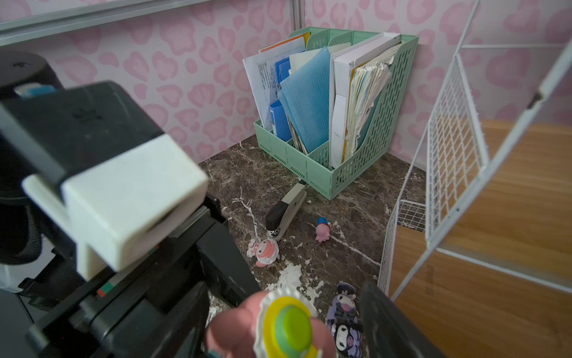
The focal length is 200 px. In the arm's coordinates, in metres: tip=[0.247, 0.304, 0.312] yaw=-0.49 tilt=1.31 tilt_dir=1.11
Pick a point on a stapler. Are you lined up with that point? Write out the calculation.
Stapler: at (286, 210)
Where the gripper would land if lowered straight down: (285, 293)
Offset right in the image ~ -0.023 m
Offset up in the image ~ 0.254 m
Image right, in the arm's axes = (cos(yaw), sin(yaw)) = (cos(-0.49), sin(-0.49)) = (0.882, -0.471)
Image up, in the arm's axes = (-sin(yaw), cos(yaw)) = (0.471, 0.882)
Move = offset right * image right + offset up * image up = -0.023 * (0.882, -0.471) + 0.254 * (0.471, 0.882) = (0.099, 0.235) m
New position = tip + move = (0.247, 0.304) + (0.099, 0.235) = (0.346, 0.539) m
Length of the move = sqrt(0.099**2 + 0.235**2) = 0.255 m
Lined up (within 0.02 m)? 0.255 >= 0.02, so no
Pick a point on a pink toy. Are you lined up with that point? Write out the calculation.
Pink toy: at (266, 249)
Where the gripper would land if lowered straight down: (285, 293)
Offset right in the image ~ -0.065 m
Offset up in the image ~ 0.173 m
Image right, in the arm's axes = (cos(yaw), sin(yaw)) = (cos(-0.49), sin(-0.49)) = (0.882, -0.471)
Image up, in the arm's axes = (-sin(yaw), cos(yaw)) = (0.471, 0.882)
Move = offset right * image right + offset up * image up = -0.065 * (0.882, -0.471) + 0.173 * (0.471, 0.882) = (0.024, 0.183) m
New position = tip + move = (0.247, 0.304) + (0.024, 0.183) = (0.271, 0.487) m
Length of the move = sqrt(0.024**2 + 0.183**2) = 0.185 m
Lined up (within 0.02 m)? 0.185 >= 0.02, so no
